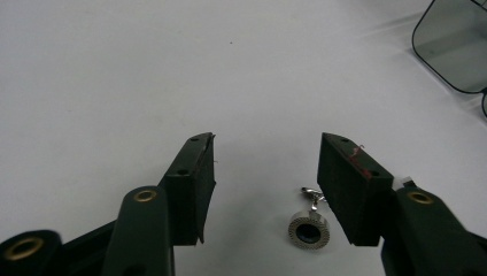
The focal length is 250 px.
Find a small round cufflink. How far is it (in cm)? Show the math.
Pixel: (308, 230)
Edges: (291, 218), (325, 218)
Span in pixels = 325 - 291 = 34 px
Physical span ≈ 1.5 cm
Distance = focal length * physical span / span in pixels = 250 * 1.5 / 34 = 11.0 cm
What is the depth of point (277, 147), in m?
0.14
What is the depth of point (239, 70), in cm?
17.1
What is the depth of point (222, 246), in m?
0.12
